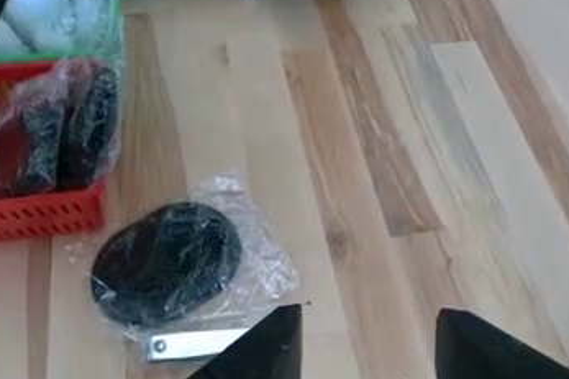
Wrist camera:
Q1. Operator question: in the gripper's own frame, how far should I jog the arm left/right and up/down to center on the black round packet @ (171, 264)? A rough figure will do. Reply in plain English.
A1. The in-plane displacement from the gripper axis to the black round packet @ (171, 264) amounts to 11 cm left and 8 cm down.

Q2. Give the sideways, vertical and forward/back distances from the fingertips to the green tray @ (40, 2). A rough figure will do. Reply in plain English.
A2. That's 21 cm left, 8 cm up and 31 cm forward.

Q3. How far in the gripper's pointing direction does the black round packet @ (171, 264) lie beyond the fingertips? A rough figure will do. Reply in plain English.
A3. Estimated 21 cm.

